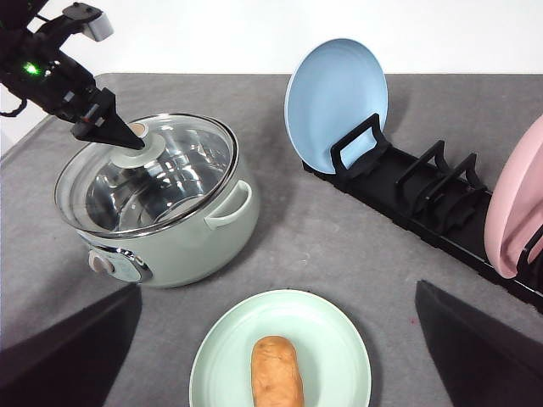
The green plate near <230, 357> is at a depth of 45.9 cm.
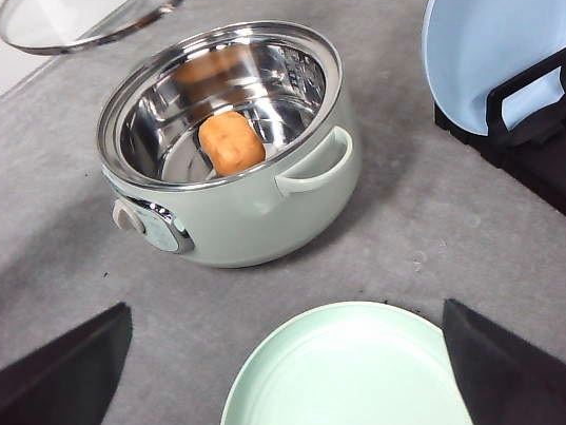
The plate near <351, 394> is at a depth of 37.2 cm.
